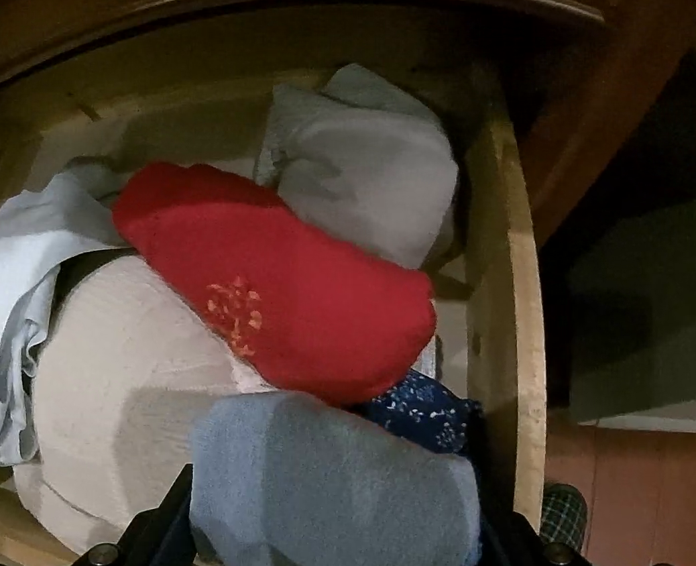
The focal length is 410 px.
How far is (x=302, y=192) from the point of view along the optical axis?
167mm

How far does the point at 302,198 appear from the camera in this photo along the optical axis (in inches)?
6.54

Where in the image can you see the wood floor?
(680, 512)

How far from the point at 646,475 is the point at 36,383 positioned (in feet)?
1.943

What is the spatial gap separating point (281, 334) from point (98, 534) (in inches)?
4.11

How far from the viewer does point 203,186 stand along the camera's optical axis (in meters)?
0.133

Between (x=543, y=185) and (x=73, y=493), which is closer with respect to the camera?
(x=73, y=493)

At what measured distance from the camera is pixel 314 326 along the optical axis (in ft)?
0.384

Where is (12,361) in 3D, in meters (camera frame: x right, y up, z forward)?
(-0.127, -0.022, 0.117)

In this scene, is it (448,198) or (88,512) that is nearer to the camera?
(88,512)

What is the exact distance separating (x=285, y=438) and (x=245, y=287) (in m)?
0.050

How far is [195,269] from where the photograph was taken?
12.6 centimetres

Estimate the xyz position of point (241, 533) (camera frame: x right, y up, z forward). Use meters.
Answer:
(-0.024, -0.056, 0.079)

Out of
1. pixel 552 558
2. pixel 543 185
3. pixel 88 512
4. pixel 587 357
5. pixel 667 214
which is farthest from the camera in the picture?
pixel 587 357

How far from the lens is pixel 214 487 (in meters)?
0.085

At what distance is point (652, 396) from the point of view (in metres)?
0.209

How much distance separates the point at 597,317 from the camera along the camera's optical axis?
304 mm

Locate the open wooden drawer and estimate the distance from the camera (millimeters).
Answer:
[523,324], 121 millimeters
